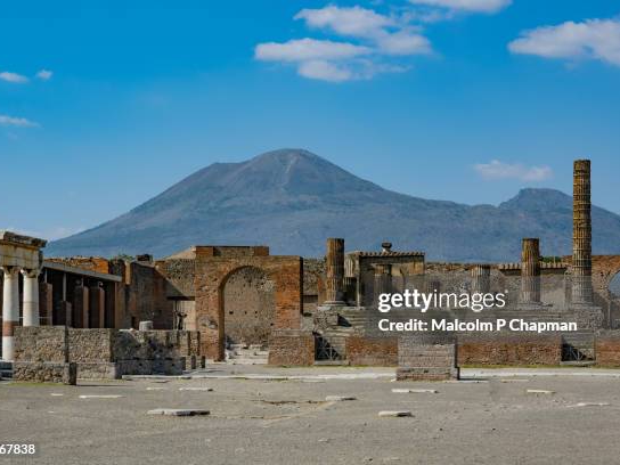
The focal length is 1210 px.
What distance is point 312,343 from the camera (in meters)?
36.9

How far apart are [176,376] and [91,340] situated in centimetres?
287

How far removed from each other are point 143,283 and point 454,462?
47410mm

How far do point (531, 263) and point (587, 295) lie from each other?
3.25 m

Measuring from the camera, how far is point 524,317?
38170 millimetres

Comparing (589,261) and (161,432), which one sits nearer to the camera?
(161,432)

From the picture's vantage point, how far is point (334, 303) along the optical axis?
152ft

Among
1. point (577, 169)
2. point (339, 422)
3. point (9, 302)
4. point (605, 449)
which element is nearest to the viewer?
point (605, 449)

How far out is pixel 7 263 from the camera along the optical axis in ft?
103

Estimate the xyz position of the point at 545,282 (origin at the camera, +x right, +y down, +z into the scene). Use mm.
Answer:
(9778, 2060, 50378)

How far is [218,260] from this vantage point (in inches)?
1941

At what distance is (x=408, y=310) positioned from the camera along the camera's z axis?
39272mm

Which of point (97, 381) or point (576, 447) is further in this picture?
point (97, 381)

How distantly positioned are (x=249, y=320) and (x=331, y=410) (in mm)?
44168

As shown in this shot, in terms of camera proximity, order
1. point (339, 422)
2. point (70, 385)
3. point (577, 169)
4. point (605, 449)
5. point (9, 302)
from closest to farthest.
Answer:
1. point (605, 449)
2. point (339, 422)
3. point (70, 385)
4. point (9, 302)
5. point (577, 169)

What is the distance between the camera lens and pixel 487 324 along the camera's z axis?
37.6m

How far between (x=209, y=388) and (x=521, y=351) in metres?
14.2

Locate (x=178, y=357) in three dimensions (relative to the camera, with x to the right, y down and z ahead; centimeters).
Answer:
(-348, 330, 3196)

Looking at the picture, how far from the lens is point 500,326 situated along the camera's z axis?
37696 millimetres

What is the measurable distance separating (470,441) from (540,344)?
74.1ft

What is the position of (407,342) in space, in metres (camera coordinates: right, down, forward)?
(2.24, 2.53, 27.86)

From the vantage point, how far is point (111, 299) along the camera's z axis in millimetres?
54099
